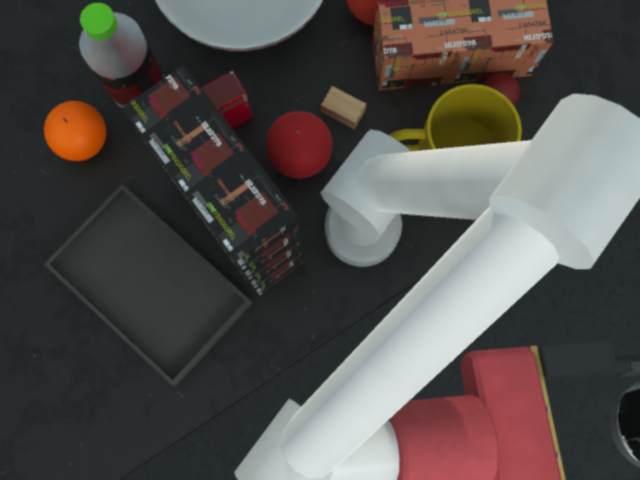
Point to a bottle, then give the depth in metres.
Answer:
(117,53), 0.738 metres

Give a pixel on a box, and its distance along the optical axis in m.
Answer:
[457,40], 0.782 m

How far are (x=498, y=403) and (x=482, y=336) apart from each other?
0.929 metres

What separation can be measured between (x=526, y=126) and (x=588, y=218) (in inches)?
20.18

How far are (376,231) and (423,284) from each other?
18.7 cm

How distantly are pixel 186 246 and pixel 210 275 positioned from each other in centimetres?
3.9

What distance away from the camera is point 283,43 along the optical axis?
2.870ft

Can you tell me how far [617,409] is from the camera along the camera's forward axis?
69.1 cm

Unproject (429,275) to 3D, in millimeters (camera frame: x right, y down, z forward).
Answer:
(61, 20, 446)

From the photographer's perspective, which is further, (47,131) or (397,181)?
(47,131)

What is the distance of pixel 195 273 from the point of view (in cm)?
82.4

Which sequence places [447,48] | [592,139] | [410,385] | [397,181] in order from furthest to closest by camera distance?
[447,48]
[397,181]
[410,385]
[592,139]

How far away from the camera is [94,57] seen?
29.19 inches

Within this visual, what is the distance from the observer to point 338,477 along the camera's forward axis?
0.551m

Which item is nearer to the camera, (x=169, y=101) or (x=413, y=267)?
(x=169, y=101)

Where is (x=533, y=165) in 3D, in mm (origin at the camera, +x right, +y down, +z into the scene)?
(102, -36, 379)

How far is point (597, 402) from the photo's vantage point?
4.865 ft

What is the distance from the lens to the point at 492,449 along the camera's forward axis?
1.852ft

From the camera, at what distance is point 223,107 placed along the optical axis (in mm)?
780
